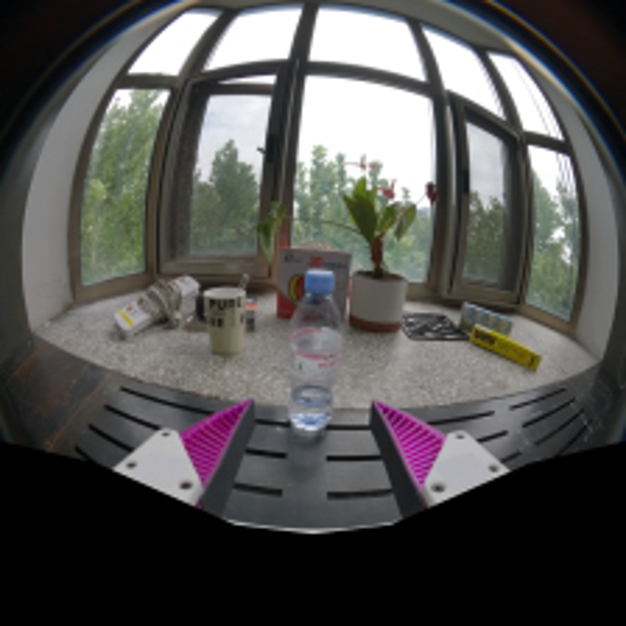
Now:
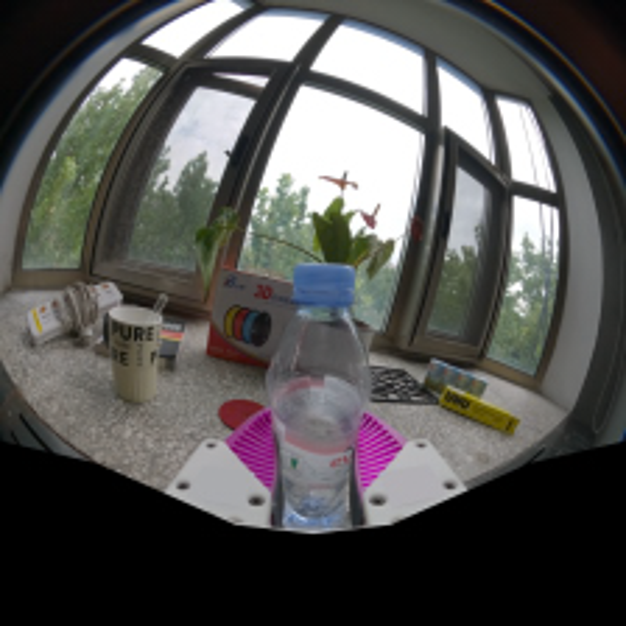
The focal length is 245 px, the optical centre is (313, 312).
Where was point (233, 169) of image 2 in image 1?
[269, 164]
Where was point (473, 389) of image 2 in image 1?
[501, 329]
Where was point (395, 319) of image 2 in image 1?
[435, 271]
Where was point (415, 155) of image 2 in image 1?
[427, 119]
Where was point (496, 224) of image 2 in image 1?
[515, 175]
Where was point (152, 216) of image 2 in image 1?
[207, 215]
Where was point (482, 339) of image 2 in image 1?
[517, 286]
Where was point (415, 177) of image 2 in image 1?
[431, 140]
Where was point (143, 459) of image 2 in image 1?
[241, 386]
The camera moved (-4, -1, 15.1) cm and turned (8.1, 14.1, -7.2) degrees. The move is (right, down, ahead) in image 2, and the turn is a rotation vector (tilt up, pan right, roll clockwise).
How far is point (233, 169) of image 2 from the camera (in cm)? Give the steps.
Same point in image 1: (269, 164)
Lens distortion: too large to triangulate
Depth ≈ 66.5 cm
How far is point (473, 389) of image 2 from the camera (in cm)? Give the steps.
Same point in image 1: (501, 329)
Lens distortion: too large to triangulate
Depth ≈ 57.5 cm
